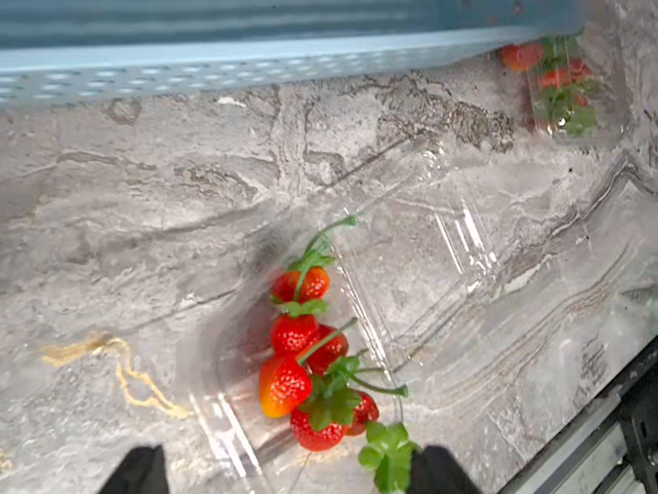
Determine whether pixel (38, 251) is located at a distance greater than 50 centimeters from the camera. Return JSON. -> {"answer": false}
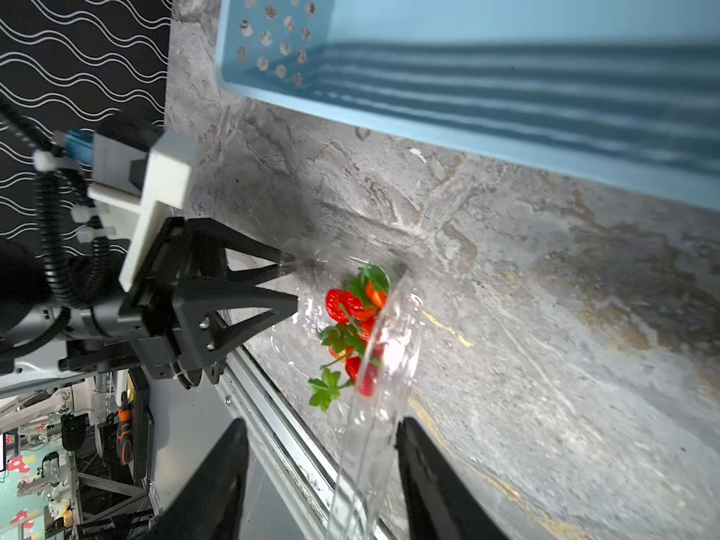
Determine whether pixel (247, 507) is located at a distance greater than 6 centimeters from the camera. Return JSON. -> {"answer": true}
